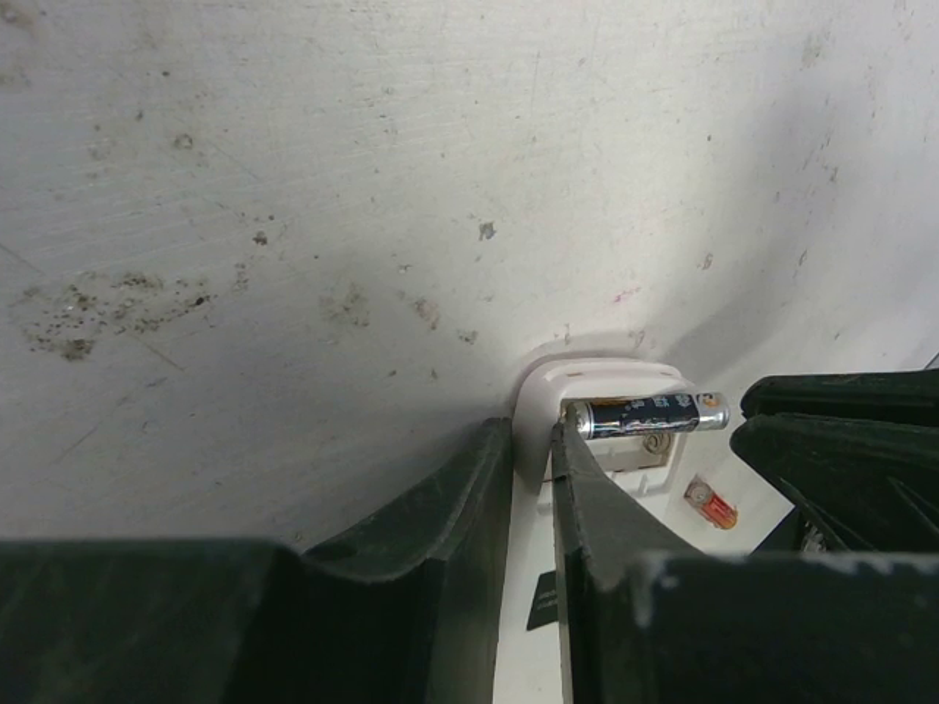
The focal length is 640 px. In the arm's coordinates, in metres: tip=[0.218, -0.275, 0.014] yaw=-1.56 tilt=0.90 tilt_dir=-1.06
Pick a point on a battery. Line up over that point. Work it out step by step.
Battery: pixel (674, 411)
Spot straight below the gripper: (528, 430)
Offset right in the picture ≈ 0.039 m
Offset up in the picture ≈ -0.006 m (measured in the arm's xy plane; from this camera angle, the point appears above the landing spot)
Picture right, in the arm's axes = (cos(yaw), sin(yaw)) = (cos(-1.56), sin(-1.56)) = (0.011, -1.000)
Picture up, in the arm's axes = (-sin(yaw), cos(yaw)) = (1.000, 0.011)
Move = offset right · picture right + offset up · picture up = 0.039 · (0.011, -1.000) + (-0.006) · (1.000, 0.011) = (-0.006, -0.039) m
Target = tip + move = (0.218, -0.275) + (-0.006, -0.039) = (0.212, -0.314) m
Distance to move = √((-0.006)² + (-0.039)²) = 0.039 m
Lined up before the move (within 0.02 m)? 0.039 ≥ 0.02, so no
